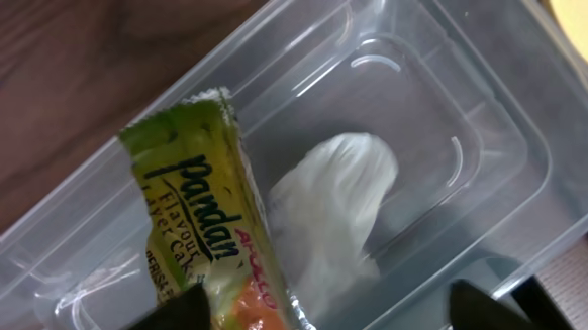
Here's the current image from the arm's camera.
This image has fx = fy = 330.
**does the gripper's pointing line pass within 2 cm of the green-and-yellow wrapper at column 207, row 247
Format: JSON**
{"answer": false}

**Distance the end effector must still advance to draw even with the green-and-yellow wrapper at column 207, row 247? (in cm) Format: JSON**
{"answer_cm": 2.6}

